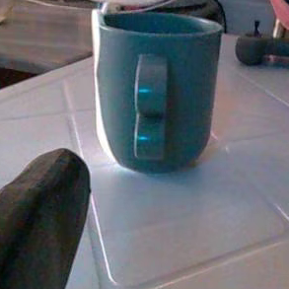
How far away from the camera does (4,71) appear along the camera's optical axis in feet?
1.693

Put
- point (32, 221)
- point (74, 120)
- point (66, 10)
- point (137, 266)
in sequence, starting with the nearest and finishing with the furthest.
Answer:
1. point (32, 221)
2. point (137, 266)
3. point (74, 120)
4. point (66, 10)

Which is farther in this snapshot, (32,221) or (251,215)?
(251,215)

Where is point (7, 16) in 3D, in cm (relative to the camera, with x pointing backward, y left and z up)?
(-78.4, 25.5, 24.0)

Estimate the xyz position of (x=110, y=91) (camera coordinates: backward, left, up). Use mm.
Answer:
(-220, 18, 29)

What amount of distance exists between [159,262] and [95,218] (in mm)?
48

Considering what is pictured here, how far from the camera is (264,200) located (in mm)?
222

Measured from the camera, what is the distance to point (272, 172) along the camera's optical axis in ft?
0.822

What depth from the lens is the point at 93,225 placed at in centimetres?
20.5

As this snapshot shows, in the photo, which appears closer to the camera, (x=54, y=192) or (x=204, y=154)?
(x=54, y=192)

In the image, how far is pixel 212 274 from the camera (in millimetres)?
170

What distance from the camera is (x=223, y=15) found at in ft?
2.640

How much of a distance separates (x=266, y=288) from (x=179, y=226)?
0.056 metres

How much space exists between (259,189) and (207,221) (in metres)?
0.048

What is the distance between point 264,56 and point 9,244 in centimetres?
50.4

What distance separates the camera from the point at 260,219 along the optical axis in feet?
0.676

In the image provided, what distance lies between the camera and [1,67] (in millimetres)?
516

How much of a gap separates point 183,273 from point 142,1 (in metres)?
0.652

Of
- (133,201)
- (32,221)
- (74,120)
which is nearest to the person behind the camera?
(32,221)

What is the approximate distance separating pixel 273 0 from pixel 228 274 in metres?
0.509

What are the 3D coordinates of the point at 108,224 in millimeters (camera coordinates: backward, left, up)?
(-205, 18, -40)

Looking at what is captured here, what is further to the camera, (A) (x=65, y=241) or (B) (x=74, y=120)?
(B) (x=74, y=120)

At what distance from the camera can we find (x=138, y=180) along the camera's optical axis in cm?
24.4
